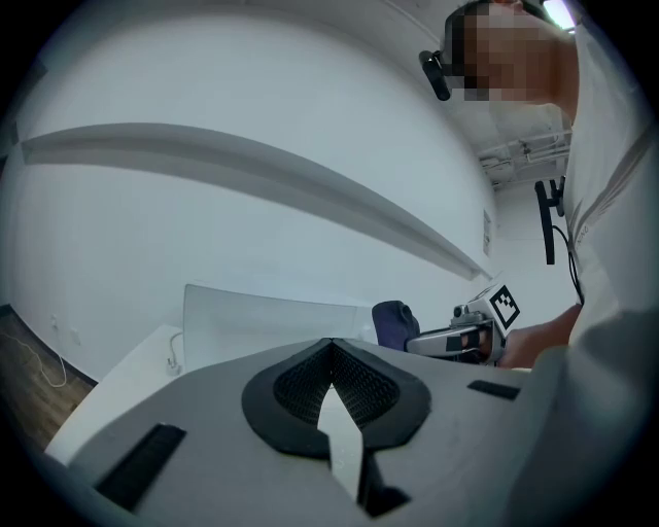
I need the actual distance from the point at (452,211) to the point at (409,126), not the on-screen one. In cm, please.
around 71.6 centimeters
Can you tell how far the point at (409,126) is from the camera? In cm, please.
around 79.4 centimeters
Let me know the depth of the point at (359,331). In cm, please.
around 38.1 centimeters
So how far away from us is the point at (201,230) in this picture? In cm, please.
around 52.8 centimeters
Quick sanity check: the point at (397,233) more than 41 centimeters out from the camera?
yes
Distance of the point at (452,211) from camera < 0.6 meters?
no
